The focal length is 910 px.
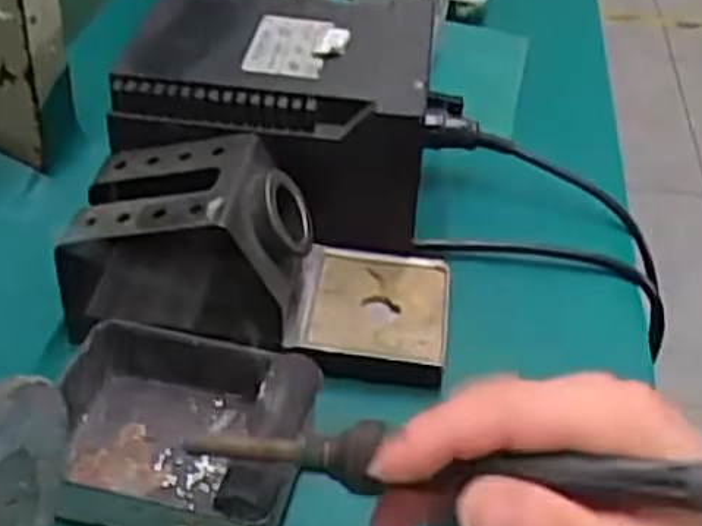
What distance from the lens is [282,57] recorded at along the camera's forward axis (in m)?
0.415

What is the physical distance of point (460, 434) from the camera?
0.255 meters

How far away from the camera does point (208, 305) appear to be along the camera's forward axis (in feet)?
1.364

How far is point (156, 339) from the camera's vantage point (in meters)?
0.362

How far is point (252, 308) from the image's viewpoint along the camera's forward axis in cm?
41.6

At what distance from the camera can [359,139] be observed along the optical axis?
0.432m

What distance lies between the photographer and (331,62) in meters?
0.416

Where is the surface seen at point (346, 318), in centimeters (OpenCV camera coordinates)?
(-0.2, 2.5, 40.0)

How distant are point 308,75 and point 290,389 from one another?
0.152m

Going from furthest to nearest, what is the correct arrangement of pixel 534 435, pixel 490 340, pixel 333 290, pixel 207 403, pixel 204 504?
pixel 490 340
pixel 333 290
pixel 207 403
pixel 204 504
pixel 534 435

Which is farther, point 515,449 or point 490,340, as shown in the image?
point 490,340

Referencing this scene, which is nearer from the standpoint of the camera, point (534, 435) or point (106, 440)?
point (534, 435)

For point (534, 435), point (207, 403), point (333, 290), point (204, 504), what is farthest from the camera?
point (333, 290)

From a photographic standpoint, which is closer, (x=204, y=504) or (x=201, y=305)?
(x=204, y=504)

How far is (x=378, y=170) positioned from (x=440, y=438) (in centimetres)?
21.7

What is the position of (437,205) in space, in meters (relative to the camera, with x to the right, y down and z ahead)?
(0.046, -0.030, 0.487)

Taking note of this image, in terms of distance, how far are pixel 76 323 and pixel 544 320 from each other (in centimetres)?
26.8

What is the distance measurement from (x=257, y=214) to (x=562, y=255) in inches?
6.66

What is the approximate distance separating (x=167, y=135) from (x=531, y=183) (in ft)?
0.655

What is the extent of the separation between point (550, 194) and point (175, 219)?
0.729 feet

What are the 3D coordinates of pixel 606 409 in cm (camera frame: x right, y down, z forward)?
(7.4, 4.3, 26.1)

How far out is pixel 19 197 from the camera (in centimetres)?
45.2

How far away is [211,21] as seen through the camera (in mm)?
440
